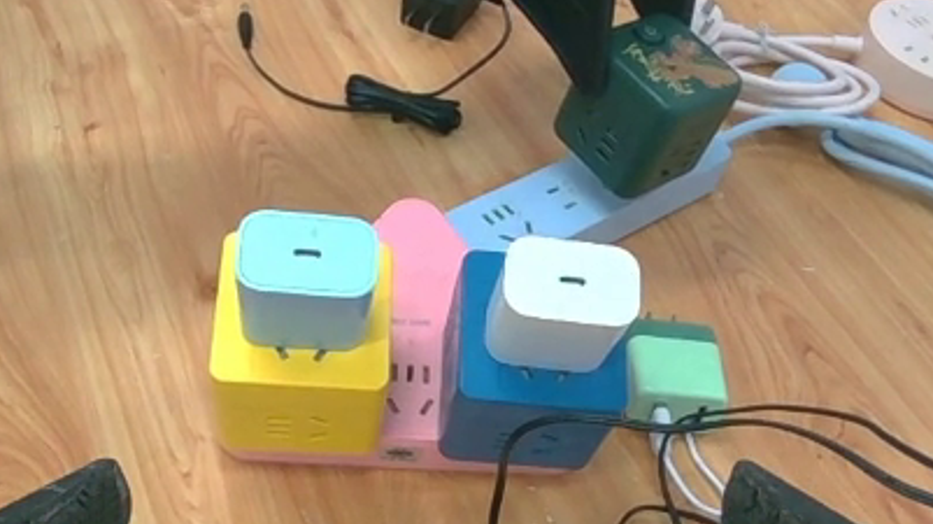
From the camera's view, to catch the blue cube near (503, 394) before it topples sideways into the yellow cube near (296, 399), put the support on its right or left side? left
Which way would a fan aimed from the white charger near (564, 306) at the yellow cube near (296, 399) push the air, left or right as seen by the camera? left
